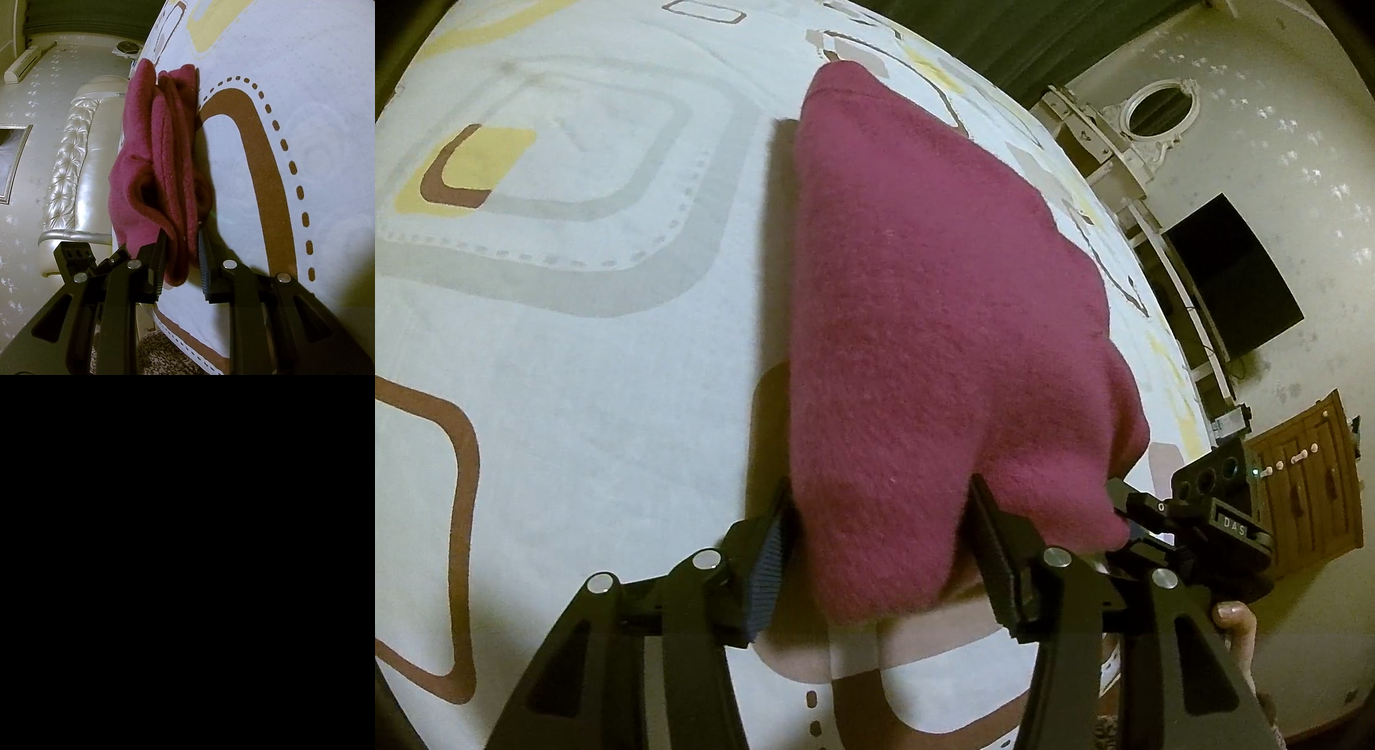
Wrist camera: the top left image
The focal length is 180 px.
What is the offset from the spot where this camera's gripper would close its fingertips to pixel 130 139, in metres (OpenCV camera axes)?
(-0.047, -0.076, 0.011)

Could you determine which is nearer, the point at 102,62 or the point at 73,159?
the point at 73,159

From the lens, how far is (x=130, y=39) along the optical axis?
1.92m

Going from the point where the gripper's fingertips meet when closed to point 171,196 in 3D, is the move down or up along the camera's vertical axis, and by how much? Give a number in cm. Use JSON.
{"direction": "up", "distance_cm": 2.9}

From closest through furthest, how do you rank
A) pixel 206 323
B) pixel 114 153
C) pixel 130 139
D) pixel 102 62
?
1. pixel 206 323
2. pixel 130 139
3. pixel 114 153
4. pixel 102 62

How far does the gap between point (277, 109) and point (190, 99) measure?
0.10 m

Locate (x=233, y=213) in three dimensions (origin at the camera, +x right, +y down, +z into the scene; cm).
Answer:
(2.9, 1.6, 10.7)

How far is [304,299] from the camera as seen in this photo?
0.165 ft

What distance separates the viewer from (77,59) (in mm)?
1689

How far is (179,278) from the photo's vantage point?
0.360 feet

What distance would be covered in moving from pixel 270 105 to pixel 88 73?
2474 mm

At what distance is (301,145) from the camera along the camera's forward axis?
0.07 metres

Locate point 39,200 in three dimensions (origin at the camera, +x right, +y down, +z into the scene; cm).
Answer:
(-126.0, 11.6, 110.9)

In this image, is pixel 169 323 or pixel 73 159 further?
pixel 73 159

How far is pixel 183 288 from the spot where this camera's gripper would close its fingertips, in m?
0.07

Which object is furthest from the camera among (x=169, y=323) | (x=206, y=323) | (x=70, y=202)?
(x=70, y=202)

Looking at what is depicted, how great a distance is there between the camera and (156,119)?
0.438ft

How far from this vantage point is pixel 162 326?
0.608 feet

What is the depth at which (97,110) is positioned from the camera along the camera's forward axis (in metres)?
1.30

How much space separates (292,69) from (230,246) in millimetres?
111

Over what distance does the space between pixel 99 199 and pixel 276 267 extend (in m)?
1.16

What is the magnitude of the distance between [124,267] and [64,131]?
1618 mm

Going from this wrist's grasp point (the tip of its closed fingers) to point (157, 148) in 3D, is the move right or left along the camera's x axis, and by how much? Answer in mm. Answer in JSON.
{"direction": "left", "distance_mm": 21}

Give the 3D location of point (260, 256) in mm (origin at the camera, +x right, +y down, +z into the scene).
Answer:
(39, 37, 83)

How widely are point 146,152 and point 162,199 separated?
39 millimetres

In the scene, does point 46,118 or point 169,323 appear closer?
point 169,323

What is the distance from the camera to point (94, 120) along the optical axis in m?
1.27
